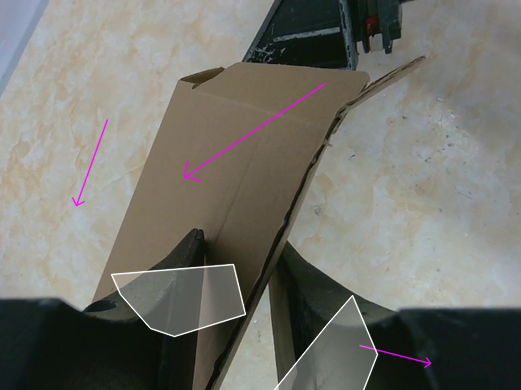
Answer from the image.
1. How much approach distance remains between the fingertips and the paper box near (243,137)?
1.1in.
